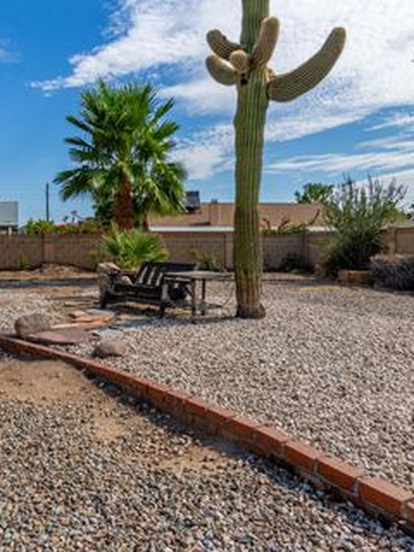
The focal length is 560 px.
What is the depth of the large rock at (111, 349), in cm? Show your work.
Endpoints: (92, 350), (126, 347)
Physical span ≈ 32.3 cm
Span in the image = √((126 − 92)² + (350 − 347)²) = 34 px
Distance from the camera = focal length × physical span ÷ span in the image = 560 × 32.3 ÷ 34 = 532.0 cm
